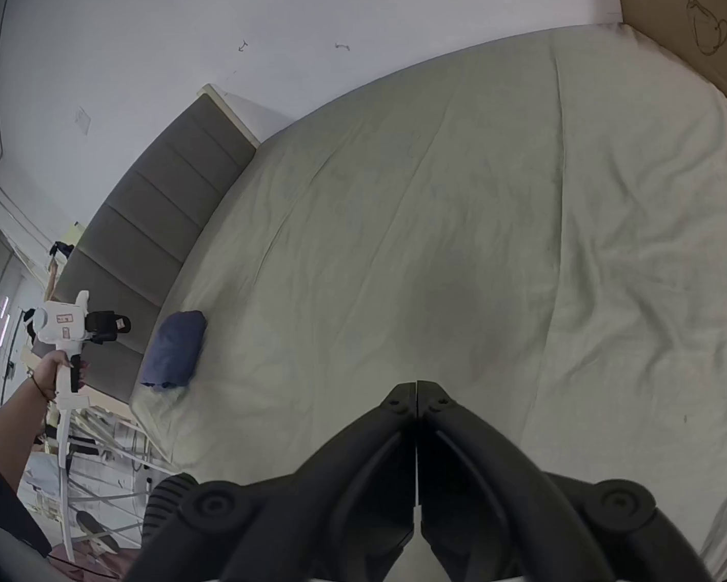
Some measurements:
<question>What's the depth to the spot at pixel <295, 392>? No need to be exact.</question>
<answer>338 mm</answer>
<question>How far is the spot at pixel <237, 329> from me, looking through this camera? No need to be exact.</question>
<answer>472 mm</answer>
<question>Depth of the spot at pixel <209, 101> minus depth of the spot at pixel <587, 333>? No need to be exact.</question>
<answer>754 mm</answer>
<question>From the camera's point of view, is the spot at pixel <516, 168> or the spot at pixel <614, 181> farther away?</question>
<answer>The spot at pixel <516, 168></answer>
